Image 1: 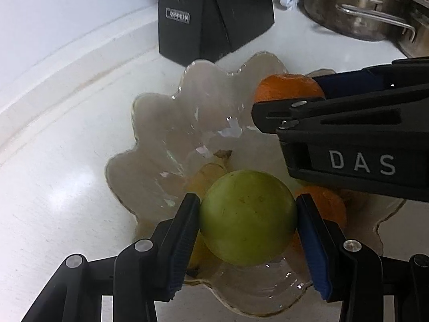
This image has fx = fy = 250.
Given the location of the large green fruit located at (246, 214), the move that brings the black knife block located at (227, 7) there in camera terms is 1 inch to the right, 7 inches down and 6 inches back.
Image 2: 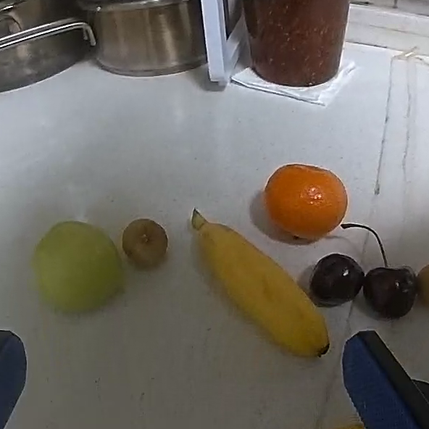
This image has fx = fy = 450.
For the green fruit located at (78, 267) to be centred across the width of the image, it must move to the right.
